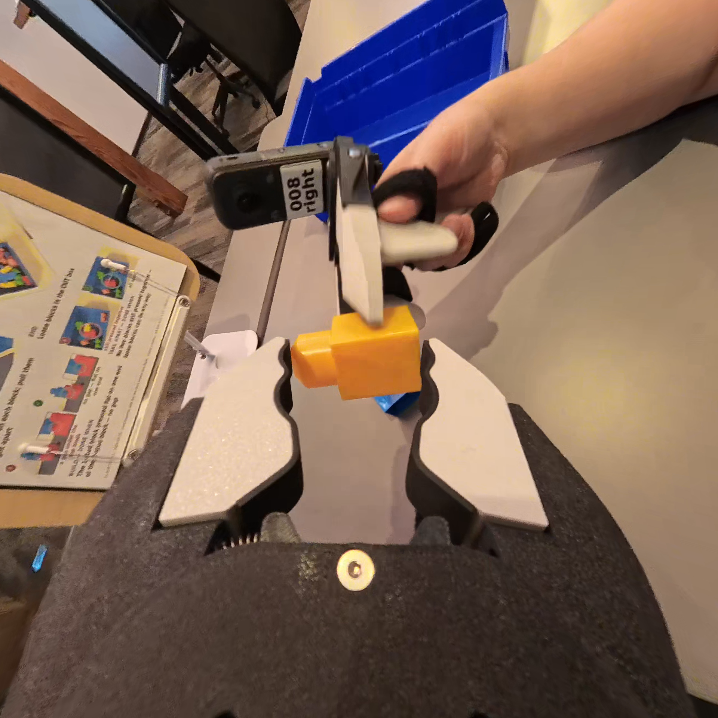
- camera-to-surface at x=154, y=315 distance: 0.377 meters.
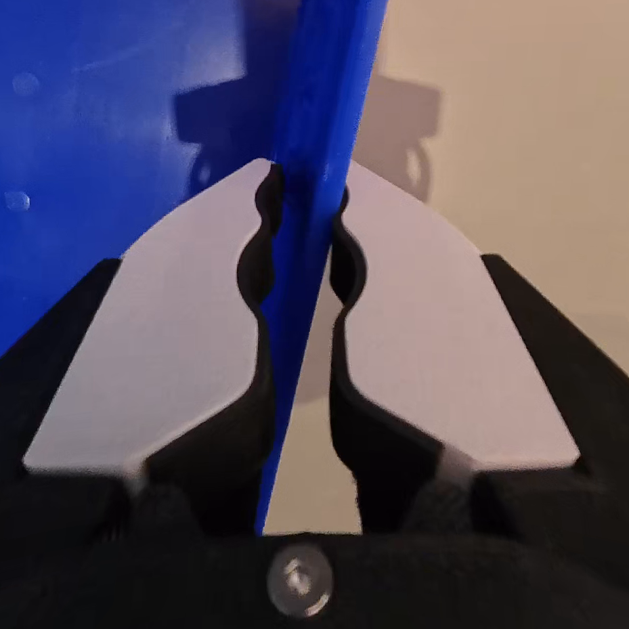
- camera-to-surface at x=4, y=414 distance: 0.073 meters.
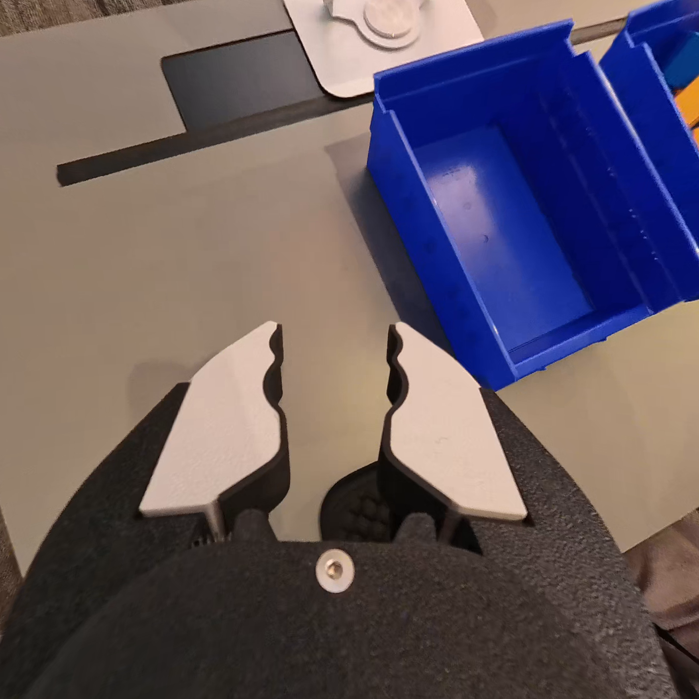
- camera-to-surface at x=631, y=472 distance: 0.372 meters.
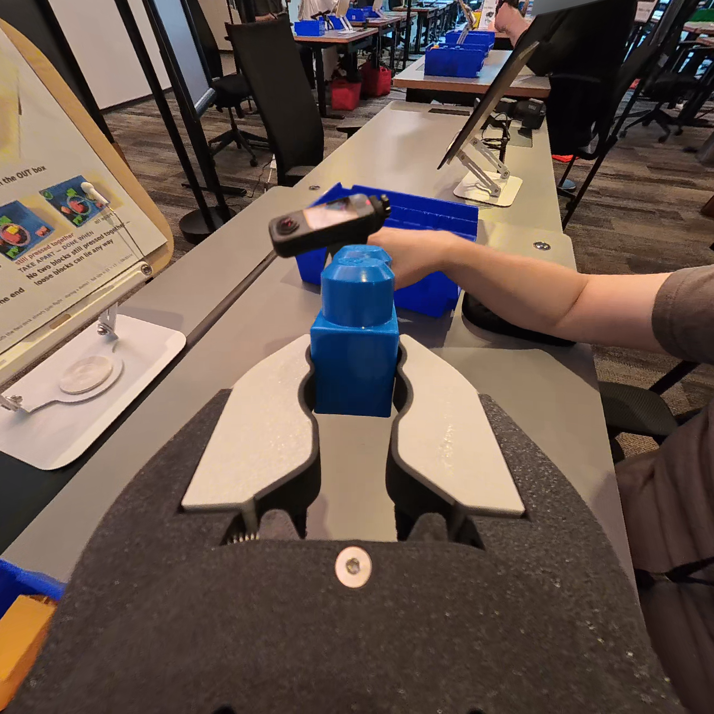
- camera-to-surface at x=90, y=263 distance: 0.312 meters.
